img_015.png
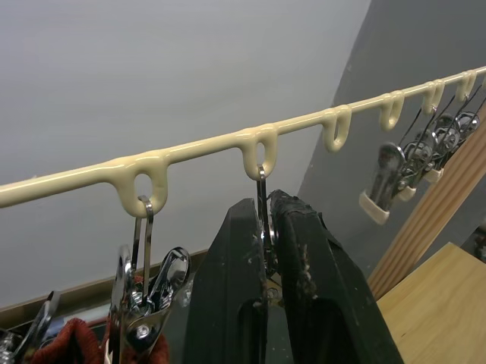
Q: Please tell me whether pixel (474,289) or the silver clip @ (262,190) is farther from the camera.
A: pixel (474,289)
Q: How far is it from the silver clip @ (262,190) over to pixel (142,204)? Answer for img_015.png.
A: 1.6 in
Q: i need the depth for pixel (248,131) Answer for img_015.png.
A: 3.9 in
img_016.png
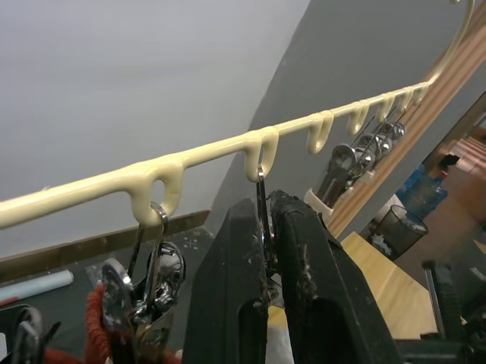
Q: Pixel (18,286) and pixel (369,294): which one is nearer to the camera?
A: pixel (369,294)
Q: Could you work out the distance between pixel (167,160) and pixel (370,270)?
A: 20.0 in
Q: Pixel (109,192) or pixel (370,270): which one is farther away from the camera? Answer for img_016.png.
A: pixel (370,270)
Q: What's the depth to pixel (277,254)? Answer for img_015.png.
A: 3.3 in
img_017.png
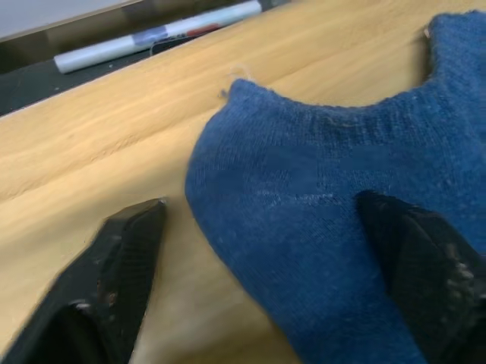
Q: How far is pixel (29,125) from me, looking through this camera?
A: 4.7 in
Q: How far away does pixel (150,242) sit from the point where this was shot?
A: 3.2 in
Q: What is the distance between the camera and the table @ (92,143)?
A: 4.7 in
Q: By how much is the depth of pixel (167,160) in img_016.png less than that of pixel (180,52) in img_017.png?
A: 2.2 in
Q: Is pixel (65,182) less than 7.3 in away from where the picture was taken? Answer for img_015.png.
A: yes
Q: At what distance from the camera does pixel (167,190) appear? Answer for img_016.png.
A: 3.3 in
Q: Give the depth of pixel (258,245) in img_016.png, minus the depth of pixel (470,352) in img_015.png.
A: -10.5 in
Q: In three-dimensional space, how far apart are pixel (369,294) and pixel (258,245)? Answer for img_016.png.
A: 1.0 in
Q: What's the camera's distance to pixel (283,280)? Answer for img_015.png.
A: 3.0 in
